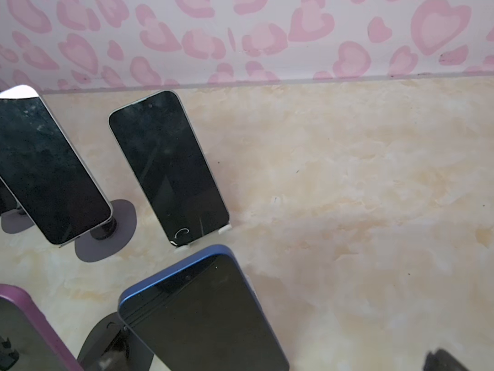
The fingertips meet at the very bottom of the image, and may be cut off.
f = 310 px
- Give the along-axis distance from the fingertip plane to the blue-edged phone @ (194, 313). Use a full sentence.
- The gripper's remaining advance to be level with the blue-edged phone @ (194, 313) is 79 millimetres.
- How far left or right of the fingertips is the blue-edged phone @ (194, 313)? Use a full sentence.
- The lateral offset of the blue-edged phone @ (194, 313) from the gripper fingertips is 50 millimetres to the left.
